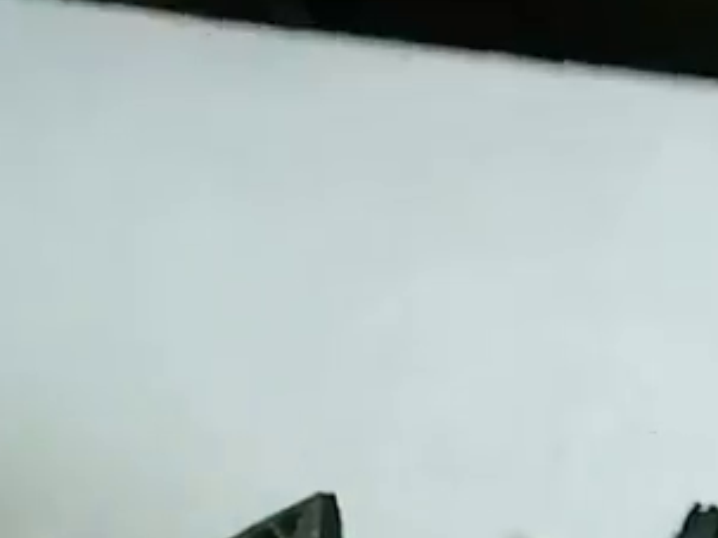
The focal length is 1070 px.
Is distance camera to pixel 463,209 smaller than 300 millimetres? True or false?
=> false
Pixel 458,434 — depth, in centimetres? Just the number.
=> 38
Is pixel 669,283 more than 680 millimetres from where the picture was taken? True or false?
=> false
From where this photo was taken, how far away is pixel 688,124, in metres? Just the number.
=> 0.47
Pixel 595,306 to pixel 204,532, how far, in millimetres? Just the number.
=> 171
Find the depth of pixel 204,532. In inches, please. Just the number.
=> 14
